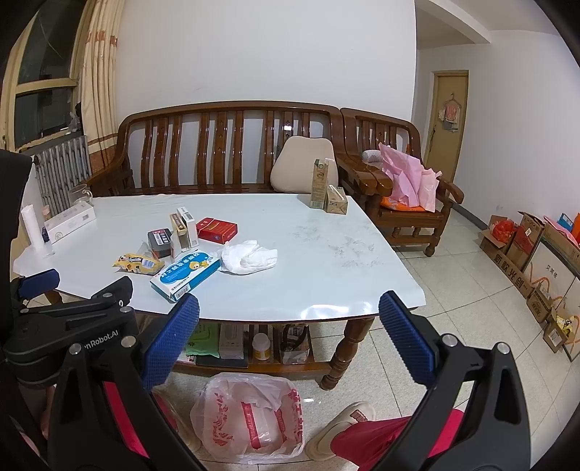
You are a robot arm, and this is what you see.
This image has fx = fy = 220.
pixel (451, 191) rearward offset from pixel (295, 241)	61.0 centimetres
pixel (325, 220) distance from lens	56.9 centimetres
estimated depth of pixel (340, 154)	133.0 centimetres
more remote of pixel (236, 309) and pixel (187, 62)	pixel (187, 62)
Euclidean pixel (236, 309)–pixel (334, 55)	171.9 centimetres
